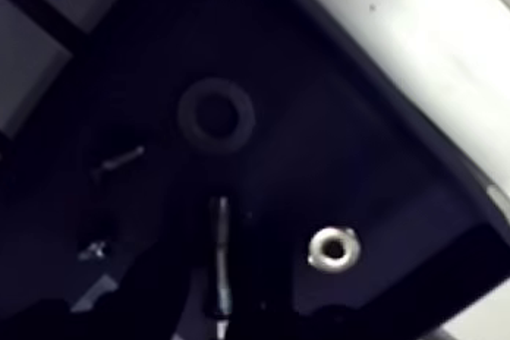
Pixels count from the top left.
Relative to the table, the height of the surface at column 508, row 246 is 24 mm.
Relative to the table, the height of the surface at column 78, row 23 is 0 mm.
